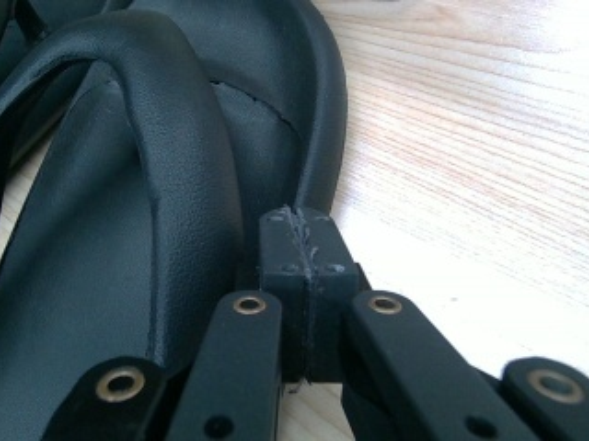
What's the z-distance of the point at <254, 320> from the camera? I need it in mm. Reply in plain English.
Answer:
About 67 mm.
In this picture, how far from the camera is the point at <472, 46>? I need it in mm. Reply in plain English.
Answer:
Approximately 161 mm.
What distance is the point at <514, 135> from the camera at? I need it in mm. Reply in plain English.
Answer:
It's 145 mm away.
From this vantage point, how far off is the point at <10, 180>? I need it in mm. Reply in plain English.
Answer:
About 176 mm.
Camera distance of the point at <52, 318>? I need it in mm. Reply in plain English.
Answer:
Looks like 141 mm.
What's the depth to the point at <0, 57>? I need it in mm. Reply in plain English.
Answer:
Its depth is about 175 mm.
